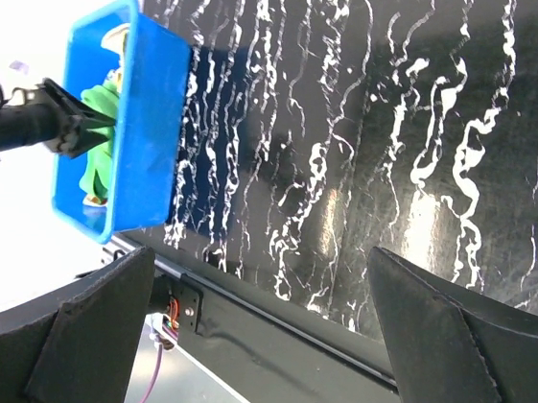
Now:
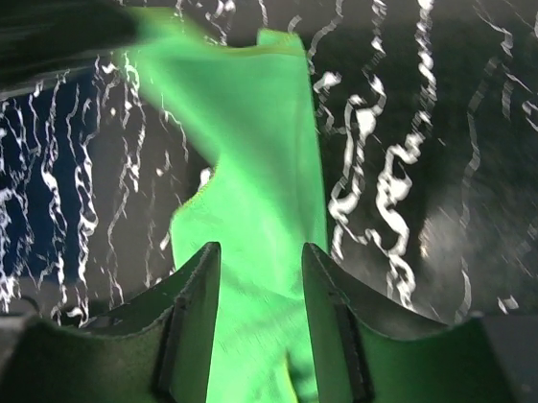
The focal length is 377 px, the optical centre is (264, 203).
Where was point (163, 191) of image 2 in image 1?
[285, 161]
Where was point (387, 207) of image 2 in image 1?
[461, 174]
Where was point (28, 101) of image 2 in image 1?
[202, 96]
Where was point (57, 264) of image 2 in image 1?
[209, 215]
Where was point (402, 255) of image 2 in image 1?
[472, 218]
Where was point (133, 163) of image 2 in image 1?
[266, 139]
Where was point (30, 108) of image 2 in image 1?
[203, 101]
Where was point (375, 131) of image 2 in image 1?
[455, 107]
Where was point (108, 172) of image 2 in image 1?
[249, 146]
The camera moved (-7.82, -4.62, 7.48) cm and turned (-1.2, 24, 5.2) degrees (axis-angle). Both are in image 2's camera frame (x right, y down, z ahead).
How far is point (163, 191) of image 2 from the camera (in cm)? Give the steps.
Same point in image 1: (285, 161)
Lens distortion: small
With the camera's turn undone = (285, 161) rotated by (1.2, -24, -5.2) degrees = (116, 155)
Disparity in x = 116 - 163 = -47 px
Pixels from centre = 116 - 264 = -148 px
Depth = (focal length × move right - pixels from centre × move ahead) / disparity = (377 × (-7.82) - (-148) × 7.48) / (-47) = (-2948.14 - (-1107.04)) / (-47) = -1841.1 / (-47) = 39.2 cm
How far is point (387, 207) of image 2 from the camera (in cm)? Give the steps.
Same point in image 1: (461, 174)
Lens distortion: small
With the camera's turn undone = (461, 174) rotated by (1.2, -24, -5.2) degrees = (285, 161)
Disparity in x = 285 - 387 = -102 px
Pixels from centre = 285 - 264 = 21 px
Depth = (focal length × move right - pixels from centre × move ahead) / disparity = (377 × (-7.82) - 21 × 7.48) / (-102) = (-2948.14 - 157.08) / (-102) = -3105.22 / (-102) = 30.4 cm
